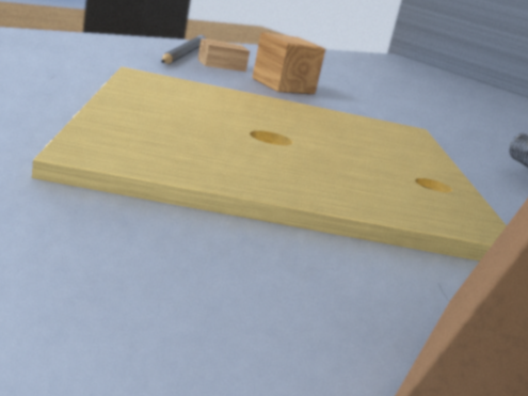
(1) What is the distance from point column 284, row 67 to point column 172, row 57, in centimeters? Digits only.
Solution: 8.9
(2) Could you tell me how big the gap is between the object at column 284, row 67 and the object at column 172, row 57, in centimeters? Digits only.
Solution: 6.0
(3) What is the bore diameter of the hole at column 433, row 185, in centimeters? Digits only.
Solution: 2.0
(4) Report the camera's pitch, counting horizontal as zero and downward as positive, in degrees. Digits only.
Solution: 20
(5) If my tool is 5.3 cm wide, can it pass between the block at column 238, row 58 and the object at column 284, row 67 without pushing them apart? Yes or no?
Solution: No
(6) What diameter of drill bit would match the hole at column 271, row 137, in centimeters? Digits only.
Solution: 2.5
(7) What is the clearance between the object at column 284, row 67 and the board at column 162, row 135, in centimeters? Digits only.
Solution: 6.1
